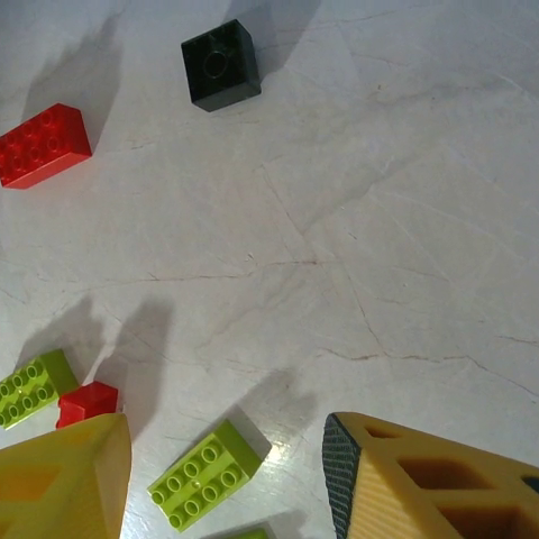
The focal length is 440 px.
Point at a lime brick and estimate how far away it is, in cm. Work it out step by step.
Location: (221, 463)
Edges: (185, 455), (222, 500)
Apparent span = sqrt((222 - 185)**2 + (500 - 455)**2) = 58 px
Actual span ~ 3.1 cm
Distance from the camera = focal length * actual span / apparent span = 440 * 3.1 / 58 = 23.5 cm
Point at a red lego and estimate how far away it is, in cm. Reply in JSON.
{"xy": [49, 143], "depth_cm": 26.5}
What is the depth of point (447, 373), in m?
0.205
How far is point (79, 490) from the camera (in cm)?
6.3
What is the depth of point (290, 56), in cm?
22.2
